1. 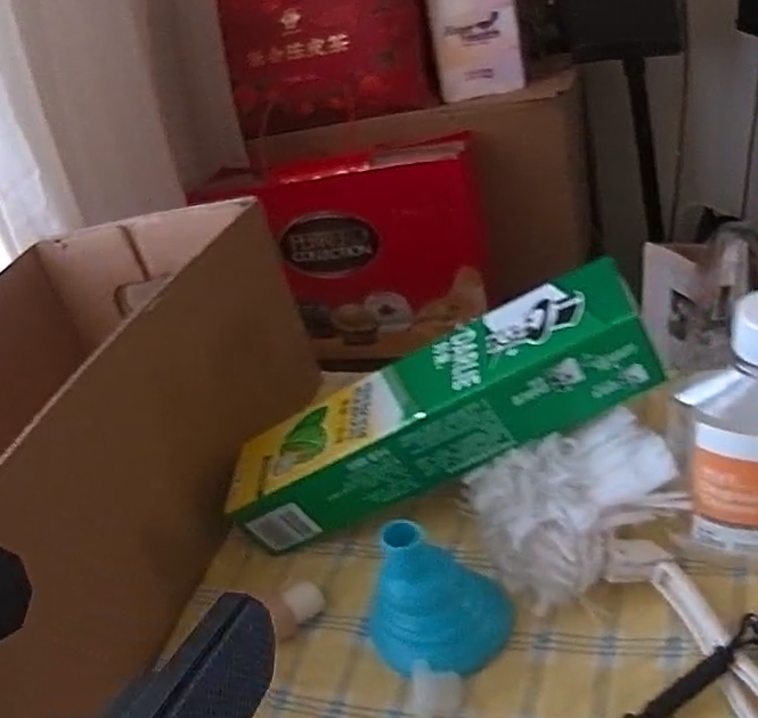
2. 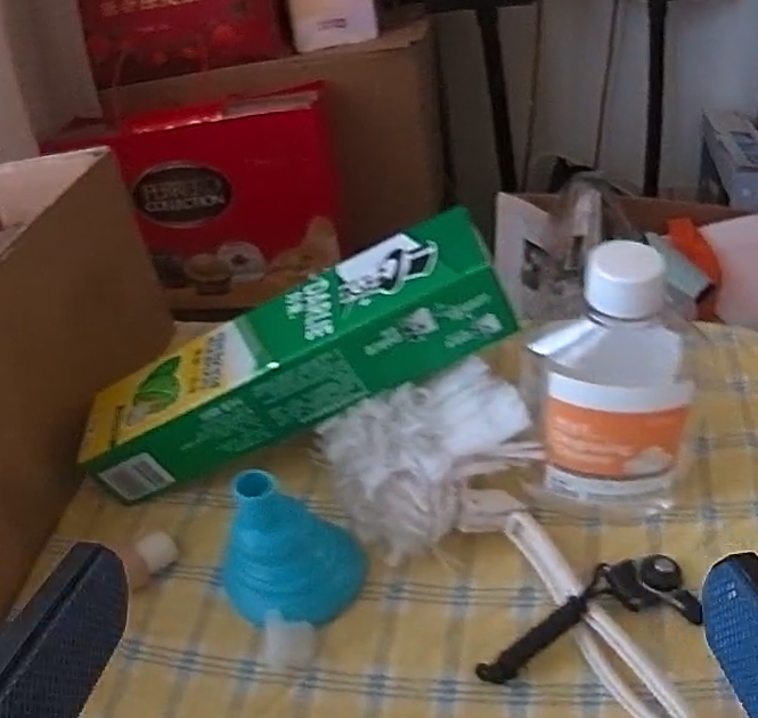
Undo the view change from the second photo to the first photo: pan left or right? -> right
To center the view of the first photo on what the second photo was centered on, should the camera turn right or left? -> right
